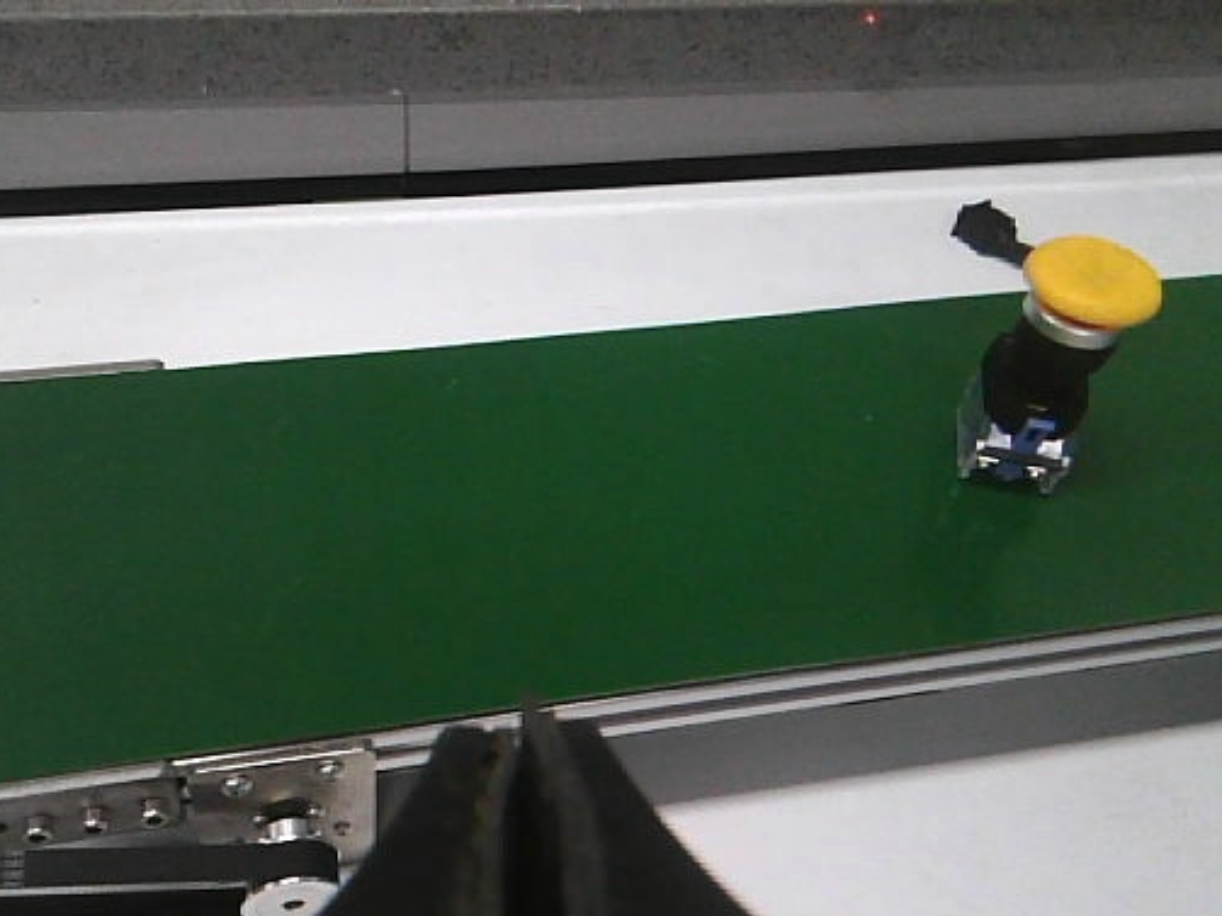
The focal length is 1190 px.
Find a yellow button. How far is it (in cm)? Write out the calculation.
Position in the image: (1089, 280)
Edge pixels: (1031, 281), (1160, 281)
Size in the image = 1160 - 1031 = 129 px
Actual size ≈ 3.5 cm
Depth = focal length * actual size / size in the image = 1190 * 3.5 / 129 = 32.3 cm
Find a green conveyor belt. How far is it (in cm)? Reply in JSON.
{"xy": [156, 564], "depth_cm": 35.1}
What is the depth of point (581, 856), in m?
0.091
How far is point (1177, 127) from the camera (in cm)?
64.6
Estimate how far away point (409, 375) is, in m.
0.408
